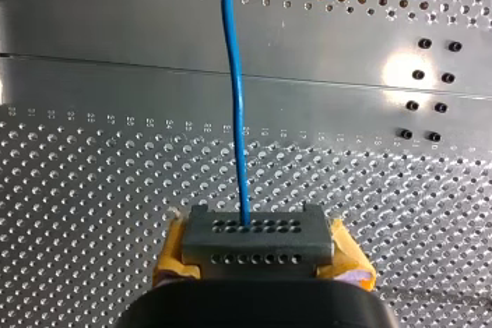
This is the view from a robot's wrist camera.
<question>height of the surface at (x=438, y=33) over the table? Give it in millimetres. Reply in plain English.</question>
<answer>It's 0 mm up.</answer>
